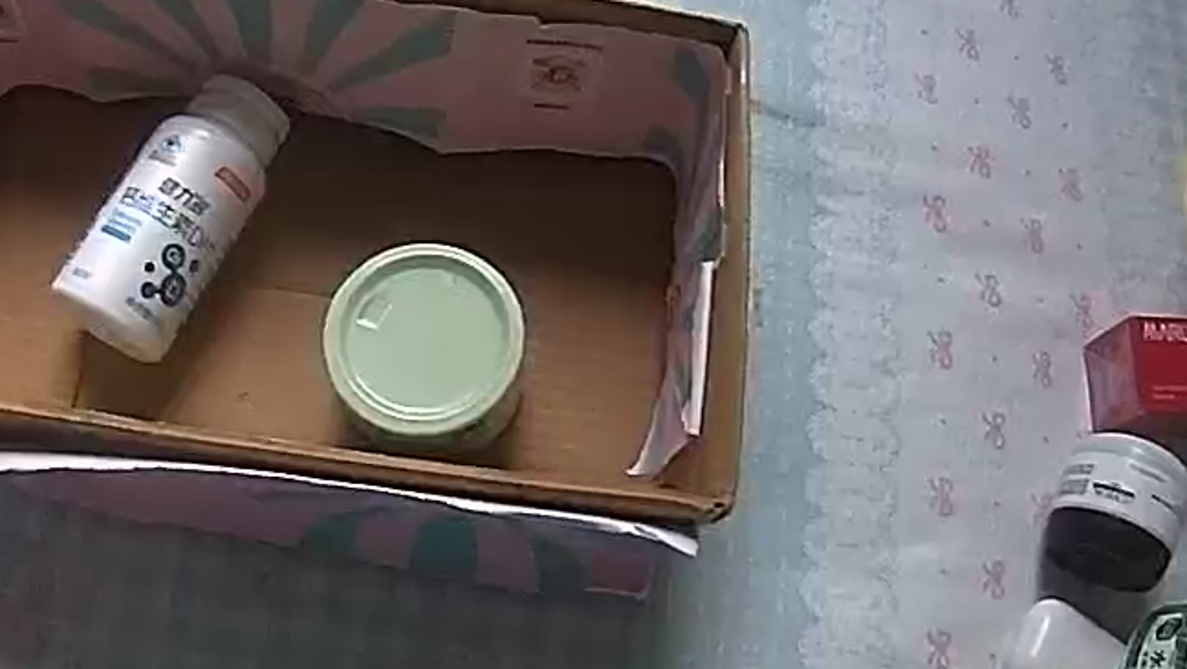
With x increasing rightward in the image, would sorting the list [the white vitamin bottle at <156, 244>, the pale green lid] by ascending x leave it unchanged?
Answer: yes
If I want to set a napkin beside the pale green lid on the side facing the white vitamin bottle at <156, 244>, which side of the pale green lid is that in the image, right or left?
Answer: left
